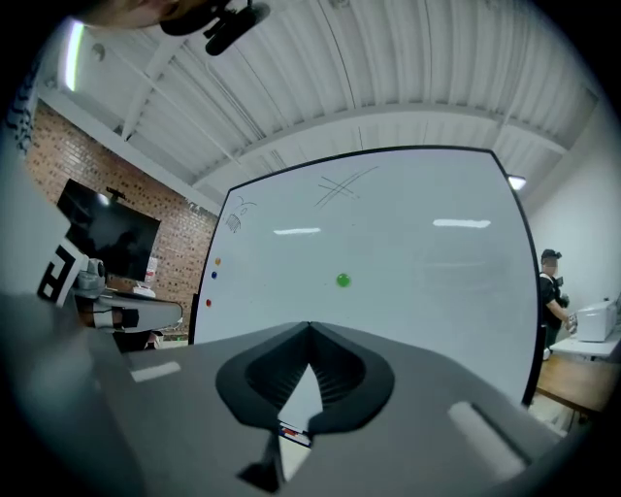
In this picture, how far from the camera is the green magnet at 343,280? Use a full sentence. In this image, the depth of the green magnet at 343,280 is roughly 35.2 centimetres.
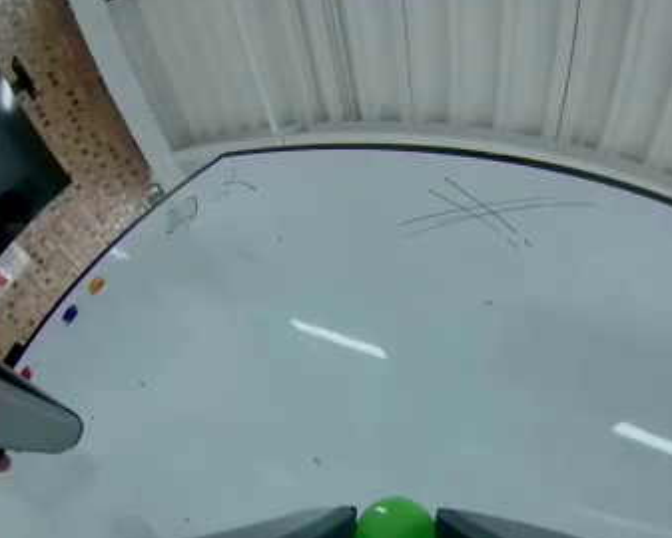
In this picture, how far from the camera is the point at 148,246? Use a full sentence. In this image, the depth of the point at 148,246 is roughly 48.1 centimetres.
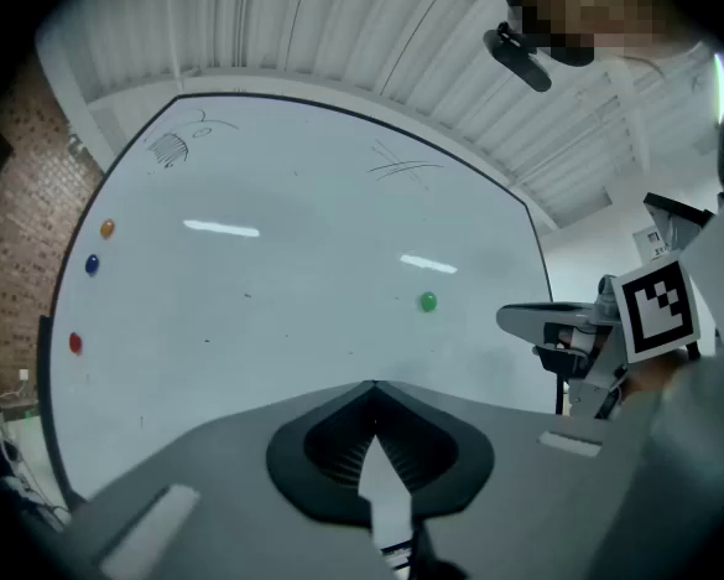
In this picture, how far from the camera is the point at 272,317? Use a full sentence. In this image, the depth of the point at 272,317 is roughly 21.1 centimetres.
